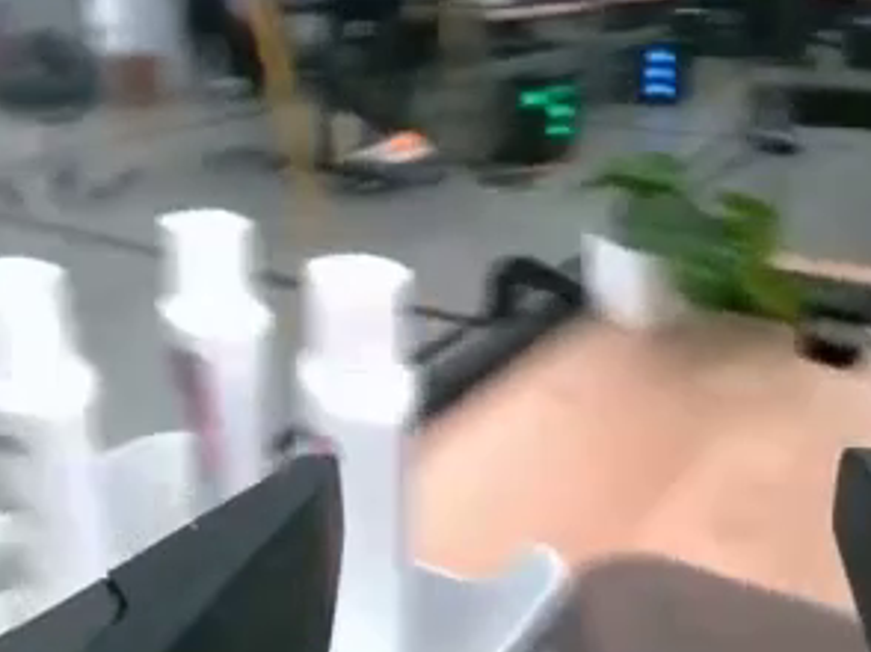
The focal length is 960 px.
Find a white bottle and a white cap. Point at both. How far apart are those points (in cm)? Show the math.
White bottle: pixel (28, 380), depth ≈ 27.4 cm
White cap: pixel (356, 285), depth ≈ 27.9 cm
Offset across the image ≈ 9.8 cm
Depth offset = 27.9 - 27.4 = 0.5 cm
Distance = √(offset across the image² + depth offset²) = √(9.8² + 0.5²) = 9.8 cm
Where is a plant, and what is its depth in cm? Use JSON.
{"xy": [712, 235], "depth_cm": 68.3}
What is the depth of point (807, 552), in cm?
46.7
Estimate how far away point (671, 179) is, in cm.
70.0
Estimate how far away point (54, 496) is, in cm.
27.6
